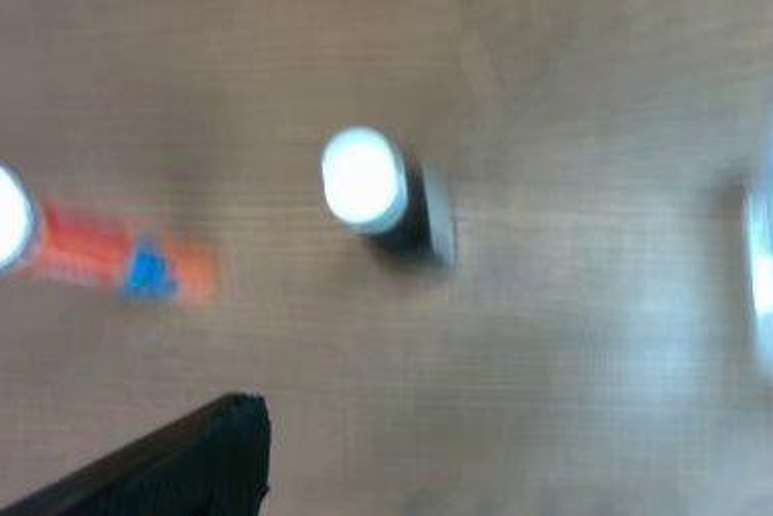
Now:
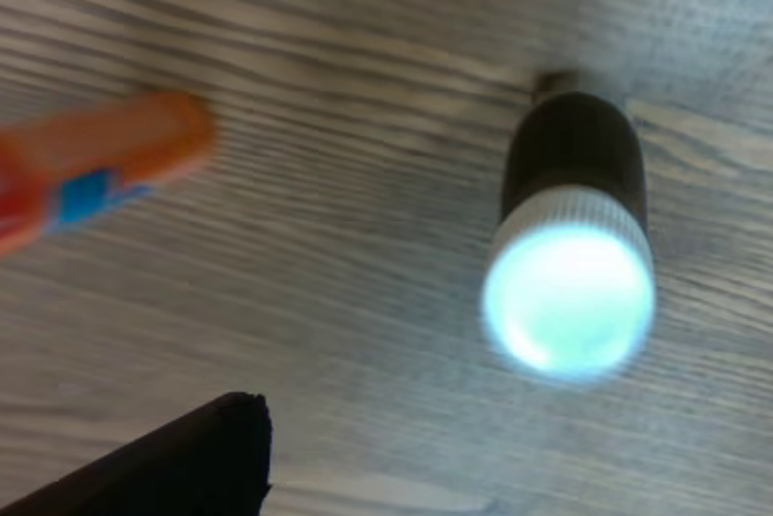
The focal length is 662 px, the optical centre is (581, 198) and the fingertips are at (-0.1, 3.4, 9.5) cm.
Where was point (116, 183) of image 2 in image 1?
[168, 268]
